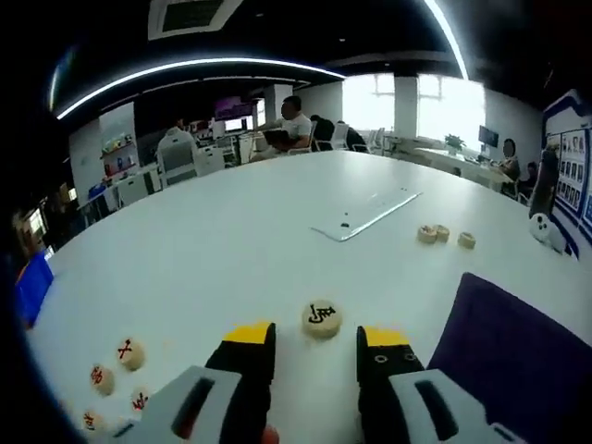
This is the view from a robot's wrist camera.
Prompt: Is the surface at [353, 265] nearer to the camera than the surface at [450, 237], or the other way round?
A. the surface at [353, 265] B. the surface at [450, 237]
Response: A. the surface at [353, 265]

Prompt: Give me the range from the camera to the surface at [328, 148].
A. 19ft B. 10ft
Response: B. 10ft

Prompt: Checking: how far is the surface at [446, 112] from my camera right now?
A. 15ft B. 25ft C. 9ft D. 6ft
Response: C. 9ft

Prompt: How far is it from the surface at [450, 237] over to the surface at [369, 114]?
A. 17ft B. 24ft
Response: A. 17ft

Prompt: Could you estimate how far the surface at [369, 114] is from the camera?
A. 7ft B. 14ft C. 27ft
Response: B. 14ft

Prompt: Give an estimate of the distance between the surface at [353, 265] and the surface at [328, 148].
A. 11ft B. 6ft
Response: A. 11ft

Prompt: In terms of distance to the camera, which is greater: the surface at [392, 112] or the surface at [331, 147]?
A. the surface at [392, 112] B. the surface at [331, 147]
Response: A. the surface at [392, 112]

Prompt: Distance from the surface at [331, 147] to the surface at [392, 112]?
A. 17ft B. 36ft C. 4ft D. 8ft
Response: D. 8ft

